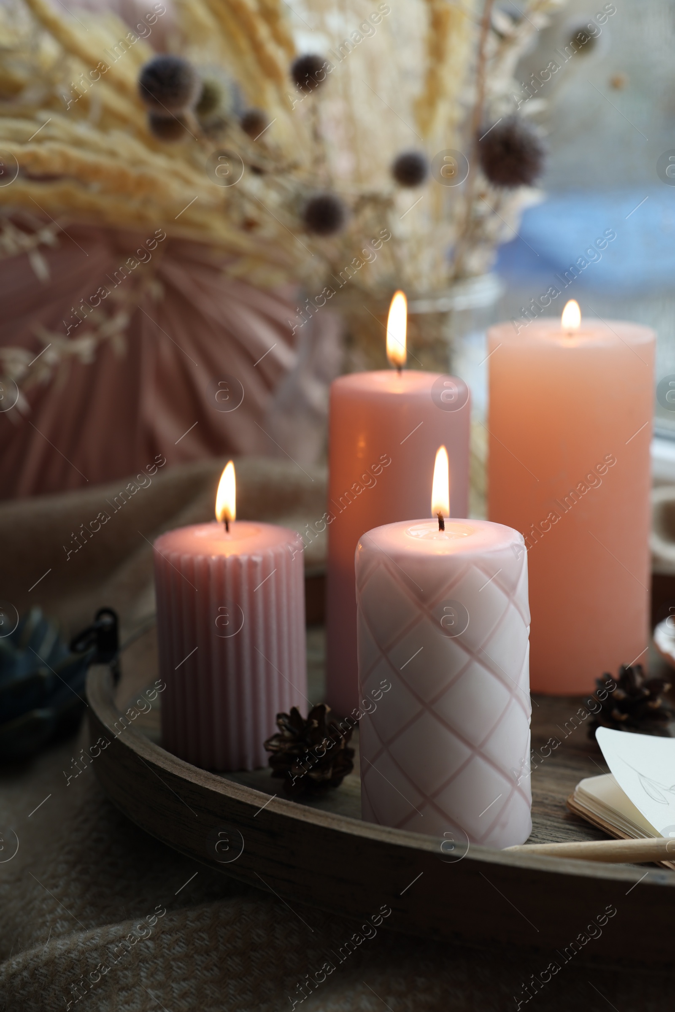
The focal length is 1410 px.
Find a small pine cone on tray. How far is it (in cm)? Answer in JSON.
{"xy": [310, 752], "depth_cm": 57.2}
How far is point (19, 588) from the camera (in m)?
0.871
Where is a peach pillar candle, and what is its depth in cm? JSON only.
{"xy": [382, 479], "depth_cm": 60.7}
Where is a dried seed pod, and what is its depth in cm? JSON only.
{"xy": [511, 153], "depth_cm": 71.8}
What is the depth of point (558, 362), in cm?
63.1
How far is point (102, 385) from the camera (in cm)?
96.4
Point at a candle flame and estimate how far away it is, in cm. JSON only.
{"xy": [397, 330], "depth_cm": 62.2}
